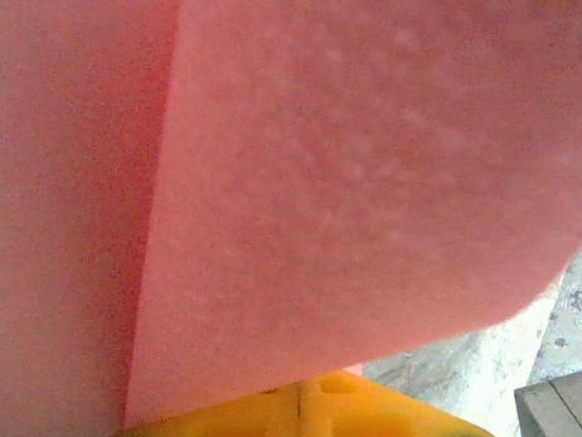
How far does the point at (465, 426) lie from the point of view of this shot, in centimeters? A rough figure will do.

7 cm.

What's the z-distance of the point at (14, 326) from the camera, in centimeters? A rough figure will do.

5 cm.

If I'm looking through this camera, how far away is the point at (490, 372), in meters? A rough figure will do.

0.31 m.

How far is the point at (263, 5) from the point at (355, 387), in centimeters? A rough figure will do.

6 cm.

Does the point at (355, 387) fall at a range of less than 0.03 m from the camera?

No.

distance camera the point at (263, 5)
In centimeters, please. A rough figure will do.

4 cm.

